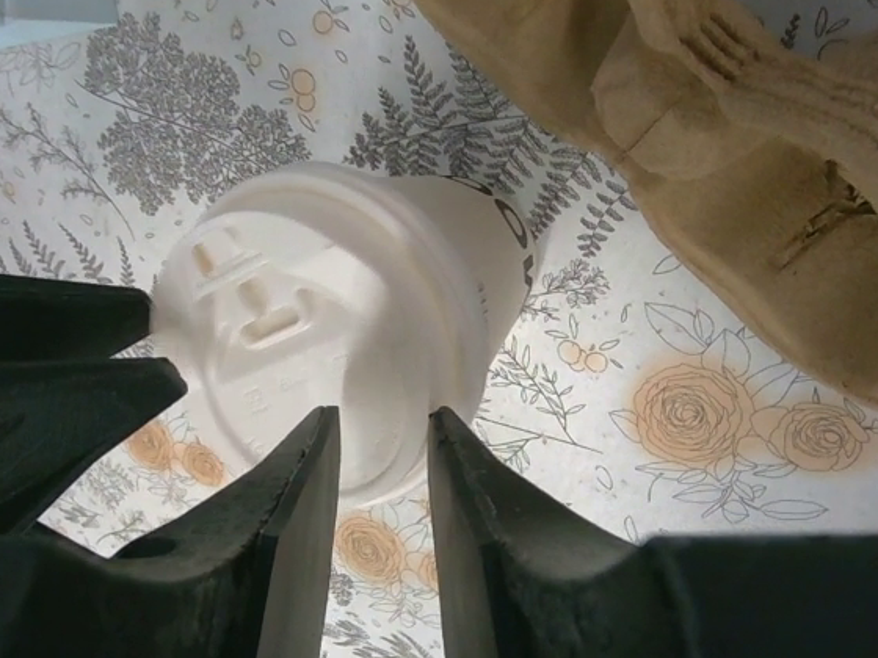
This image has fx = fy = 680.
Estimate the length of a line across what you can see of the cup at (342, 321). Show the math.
Physical size ≈ 8.2 cm
Opposite edges: (175, 247), (483, 384)
Size in the image = sqrt((483 - 175)^2 + (384 - 247)^2) = 337 px
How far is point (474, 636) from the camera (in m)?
0.07
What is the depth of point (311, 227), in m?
0.14
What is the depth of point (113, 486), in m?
0.42
